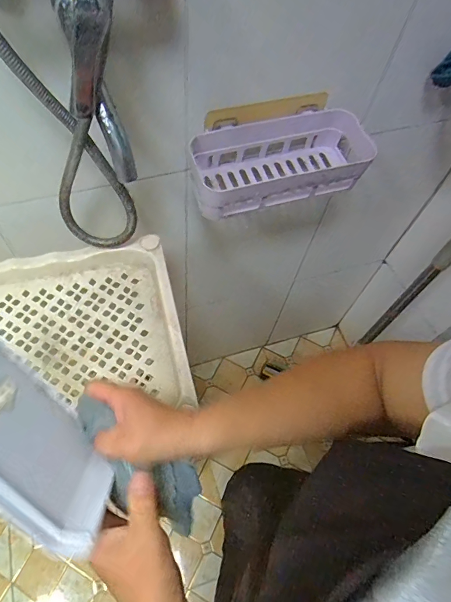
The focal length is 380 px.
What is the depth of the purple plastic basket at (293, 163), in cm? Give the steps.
Edges: (193, 181), (372, 139)
True span ≈ 27.9 cm
Span in pixels = √((372 − 193)² + (181 − 139)²) = 184 px
Depth = focal length × true span ÷ span in pixels = 380 × 27.9 ÷ 184 = 57.6 cm
